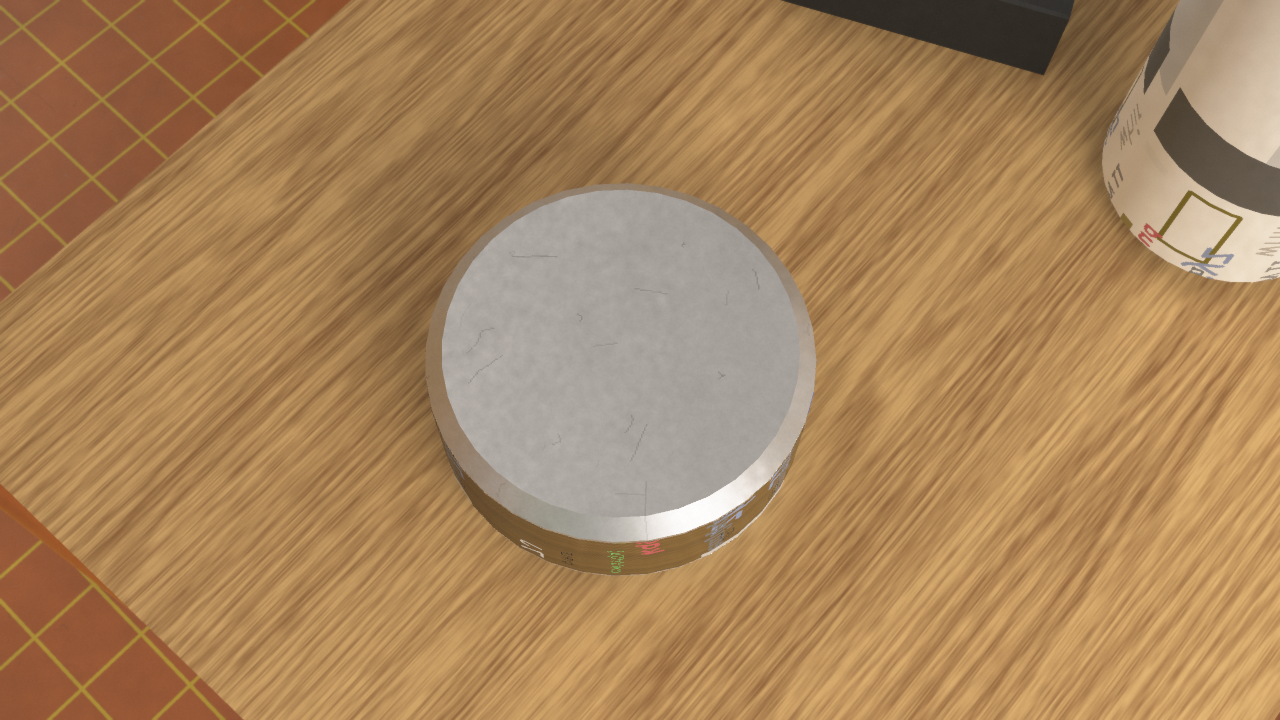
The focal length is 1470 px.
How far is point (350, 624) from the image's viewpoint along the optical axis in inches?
12.87

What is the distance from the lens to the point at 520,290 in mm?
321

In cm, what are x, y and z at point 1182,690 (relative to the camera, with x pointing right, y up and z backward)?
(11.9, -7.3, -32.3)

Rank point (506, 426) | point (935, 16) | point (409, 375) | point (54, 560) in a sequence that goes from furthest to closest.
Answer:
point (54, 560), point (935, 16), point (409, 375), point (506, 426)

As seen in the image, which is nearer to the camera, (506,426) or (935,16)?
(506,426)

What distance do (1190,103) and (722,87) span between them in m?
0.119

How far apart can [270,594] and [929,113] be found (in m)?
0.203

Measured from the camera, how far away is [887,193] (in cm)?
37.2

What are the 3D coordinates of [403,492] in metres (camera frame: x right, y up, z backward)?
(-0.055, -0.031, -0.339)

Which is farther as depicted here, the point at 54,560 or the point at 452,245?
the point at 54,560

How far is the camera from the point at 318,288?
0.360 m

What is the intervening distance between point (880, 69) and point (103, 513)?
22.3 cm

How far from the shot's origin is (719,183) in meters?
0.373

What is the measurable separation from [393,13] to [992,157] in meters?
0.162

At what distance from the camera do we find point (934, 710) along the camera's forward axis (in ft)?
1.053

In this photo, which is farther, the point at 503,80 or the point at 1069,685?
the point at 503,80

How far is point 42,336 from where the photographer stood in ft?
1.161

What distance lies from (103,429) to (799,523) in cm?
16.4

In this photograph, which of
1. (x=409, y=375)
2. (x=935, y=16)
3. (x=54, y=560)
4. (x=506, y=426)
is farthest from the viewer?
(x=54, y=560)

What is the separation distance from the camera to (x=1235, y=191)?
1.064 ft

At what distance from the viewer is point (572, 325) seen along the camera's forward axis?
31.8 cm

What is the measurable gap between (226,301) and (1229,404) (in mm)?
242

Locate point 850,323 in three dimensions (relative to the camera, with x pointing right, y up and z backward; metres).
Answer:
(0.051, 0.009, -0.358)
